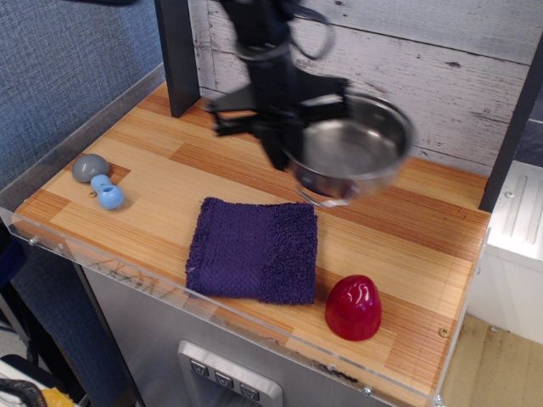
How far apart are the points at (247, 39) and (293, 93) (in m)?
0.05
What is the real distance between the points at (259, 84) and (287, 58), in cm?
2.7
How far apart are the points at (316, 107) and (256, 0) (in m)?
0.10
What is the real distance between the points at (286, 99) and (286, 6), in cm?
6.9
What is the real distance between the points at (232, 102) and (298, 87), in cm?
4.9
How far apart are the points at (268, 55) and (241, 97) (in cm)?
5.8
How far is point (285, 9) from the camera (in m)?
0.31
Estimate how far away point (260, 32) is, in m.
0.32
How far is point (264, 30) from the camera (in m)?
0.32
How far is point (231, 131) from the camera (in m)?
0.39
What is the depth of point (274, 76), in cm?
34.4
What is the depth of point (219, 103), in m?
0.37
